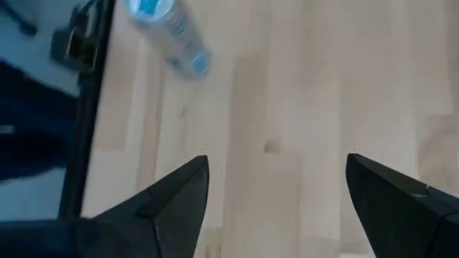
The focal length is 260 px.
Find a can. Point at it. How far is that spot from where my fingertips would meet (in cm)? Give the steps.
Where the fingertips would meet: pixel (277, 171), depth ≈ 10.9 cm
Can: pixel (159, 13), depth ≈ 22.8 cm
Ahead = object depth - fingertip depth = 22.8 - 10.9 = 11.9 cm
Right of the fingertips ≈ -9.3 cm
Down from the fingertips ≈ -12.0 cm
Straight-line distance = √(ahead² + right² + down²) = √(11.9² + (-9.3)² + (-12.0)²) = 19.3 cm
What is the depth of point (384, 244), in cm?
8.0
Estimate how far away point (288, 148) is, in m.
0.327
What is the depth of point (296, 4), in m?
0.364
